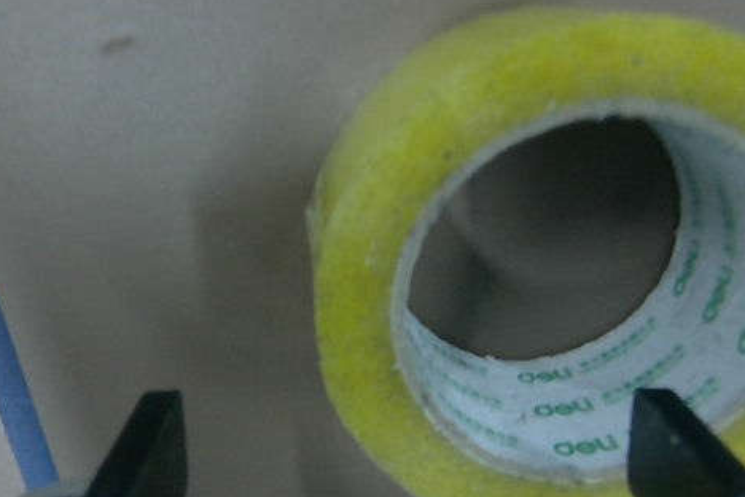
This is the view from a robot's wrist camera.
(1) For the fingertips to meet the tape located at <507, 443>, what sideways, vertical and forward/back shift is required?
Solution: right 2 cm / down 1 cm / forward 0 cm
